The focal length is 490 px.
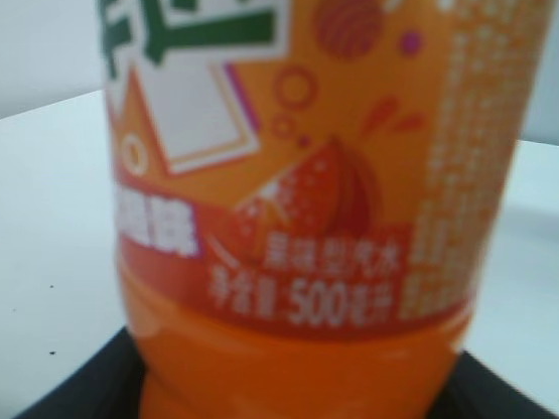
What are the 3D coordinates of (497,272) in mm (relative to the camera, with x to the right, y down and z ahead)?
(141, 41, 326)

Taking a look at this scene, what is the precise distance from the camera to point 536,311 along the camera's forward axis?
0.29m

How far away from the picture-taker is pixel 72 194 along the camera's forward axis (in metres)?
0.38

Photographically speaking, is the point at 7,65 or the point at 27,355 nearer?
the point at 27,355

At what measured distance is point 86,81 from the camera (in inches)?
26.11

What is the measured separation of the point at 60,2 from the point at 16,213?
1.186 ft

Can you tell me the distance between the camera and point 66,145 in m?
0.46

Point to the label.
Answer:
(297, 150)

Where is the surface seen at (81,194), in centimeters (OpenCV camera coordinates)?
(-15.5, -1.1, 38.4)

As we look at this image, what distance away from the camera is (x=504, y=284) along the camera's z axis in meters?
0.32

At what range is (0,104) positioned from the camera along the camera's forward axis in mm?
578

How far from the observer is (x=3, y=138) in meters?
0.46

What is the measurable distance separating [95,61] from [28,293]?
471 millimetres

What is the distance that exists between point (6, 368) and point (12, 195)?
0.581 ft

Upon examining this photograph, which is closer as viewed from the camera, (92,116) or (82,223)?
(82,223)

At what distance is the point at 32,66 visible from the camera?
0.59 meters

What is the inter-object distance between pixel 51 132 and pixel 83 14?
0.725 ft
